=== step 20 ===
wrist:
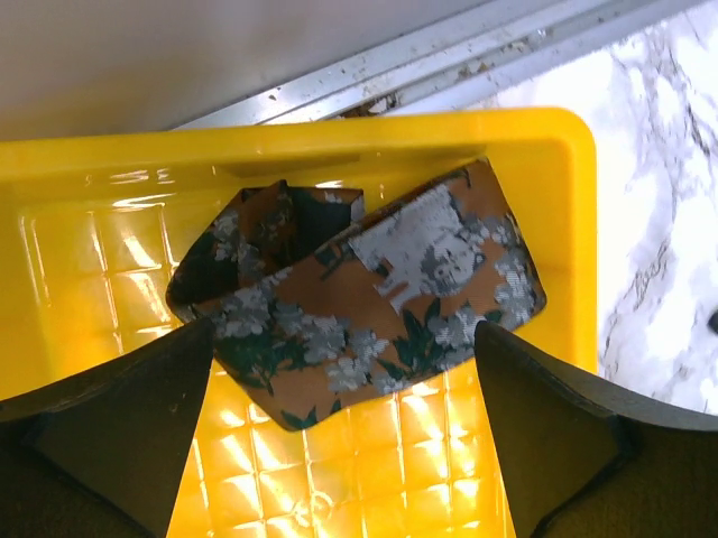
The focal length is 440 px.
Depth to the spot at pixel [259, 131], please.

145 mm.

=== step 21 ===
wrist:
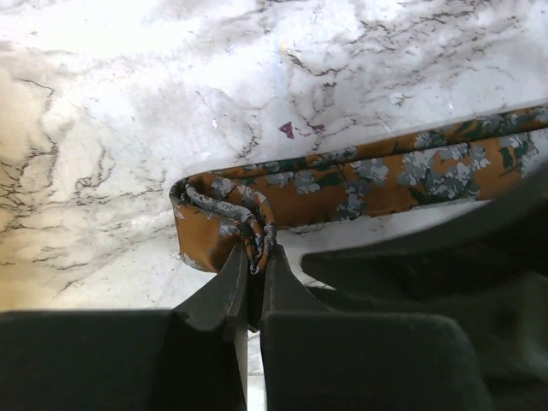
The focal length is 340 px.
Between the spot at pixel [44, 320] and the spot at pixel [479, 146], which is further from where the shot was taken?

The spot at pixel [479, 146].

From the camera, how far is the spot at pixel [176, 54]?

163 mm.

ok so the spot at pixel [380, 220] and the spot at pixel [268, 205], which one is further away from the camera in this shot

The spot at pixel [380, 220].

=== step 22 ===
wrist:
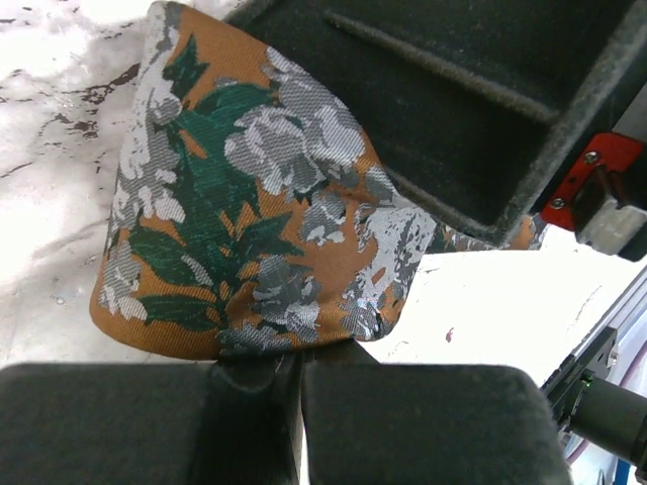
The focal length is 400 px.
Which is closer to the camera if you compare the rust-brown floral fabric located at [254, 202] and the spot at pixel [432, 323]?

The rust-brown floral fabric located at [254, 202].

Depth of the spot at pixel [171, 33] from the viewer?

74 mm.

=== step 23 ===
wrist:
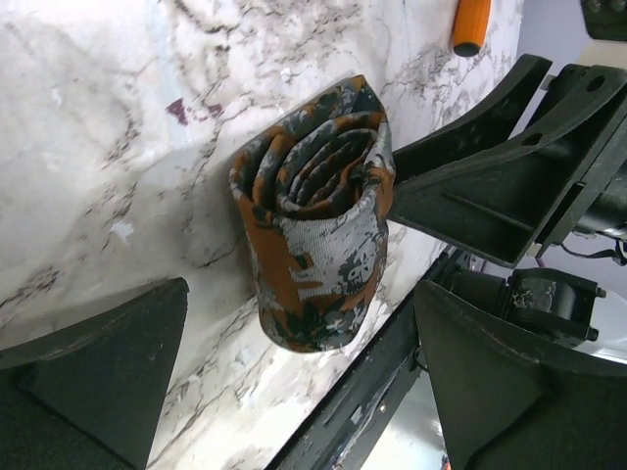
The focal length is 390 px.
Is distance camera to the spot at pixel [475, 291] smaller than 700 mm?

Yes.

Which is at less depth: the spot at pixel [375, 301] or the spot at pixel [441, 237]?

The spot at pixel [441, 237].

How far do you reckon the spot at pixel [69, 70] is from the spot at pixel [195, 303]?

94 mm.

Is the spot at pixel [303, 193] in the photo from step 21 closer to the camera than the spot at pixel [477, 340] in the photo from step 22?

Yes.

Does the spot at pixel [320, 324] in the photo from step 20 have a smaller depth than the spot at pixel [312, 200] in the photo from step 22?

No.

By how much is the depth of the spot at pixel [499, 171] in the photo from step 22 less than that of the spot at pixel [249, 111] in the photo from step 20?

144 mm.

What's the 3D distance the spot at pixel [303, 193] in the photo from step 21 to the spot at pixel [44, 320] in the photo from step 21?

155 mm.

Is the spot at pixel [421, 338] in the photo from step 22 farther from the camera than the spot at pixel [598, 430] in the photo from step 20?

Yes.

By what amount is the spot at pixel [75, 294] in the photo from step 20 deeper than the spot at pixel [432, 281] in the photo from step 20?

30 mm.

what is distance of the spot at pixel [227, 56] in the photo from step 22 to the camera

72 mm.

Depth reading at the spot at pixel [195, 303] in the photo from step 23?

161 mm.

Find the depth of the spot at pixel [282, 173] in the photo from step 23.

164 mm.

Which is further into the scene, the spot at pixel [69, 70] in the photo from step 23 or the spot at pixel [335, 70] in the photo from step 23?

The spot at pixel [335, 70] in the photo from step 23.

